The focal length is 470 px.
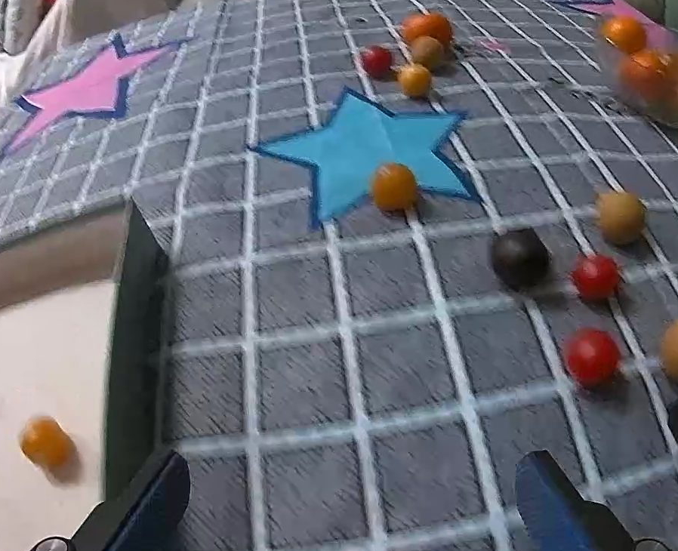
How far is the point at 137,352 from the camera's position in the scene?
0.566ft

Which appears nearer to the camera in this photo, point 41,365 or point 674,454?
point 674,454

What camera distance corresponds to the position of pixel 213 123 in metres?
0.30

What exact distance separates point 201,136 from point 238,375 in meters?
0.18

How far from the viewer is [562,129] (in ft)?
0.85

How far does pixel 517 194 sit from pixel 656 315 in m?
0.09

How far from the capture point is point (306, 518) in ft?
0.46

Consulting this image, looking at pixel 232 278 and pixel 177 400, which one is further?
pixel 232 278

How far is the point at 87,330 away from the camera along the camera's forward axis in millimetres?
196

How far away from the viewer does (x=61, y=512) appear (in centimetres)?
14.2

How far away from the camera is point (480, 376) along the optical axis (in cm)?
16.6

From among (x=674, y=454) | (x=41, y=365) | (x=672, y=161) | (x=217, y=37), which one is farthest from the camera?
(x=217, y=37)

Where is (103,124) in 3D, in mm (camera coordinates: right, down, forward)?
(-189, -126, 329)

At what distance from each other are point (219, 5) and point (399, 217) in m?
0.43

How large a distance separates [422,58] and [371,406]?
253 mm

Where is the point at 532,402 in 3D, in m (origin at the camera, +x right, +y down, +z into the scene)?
(0.071, 0.046, 0.156)

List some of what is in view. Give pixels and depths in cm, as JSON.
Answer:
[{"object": "grey checked cloth", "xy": [272, 341], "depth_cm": 18.5}, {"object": "orange fruit", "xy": [394, 186], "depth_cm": 21.6}]

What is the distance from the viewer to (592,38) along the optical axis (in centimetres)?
35.8
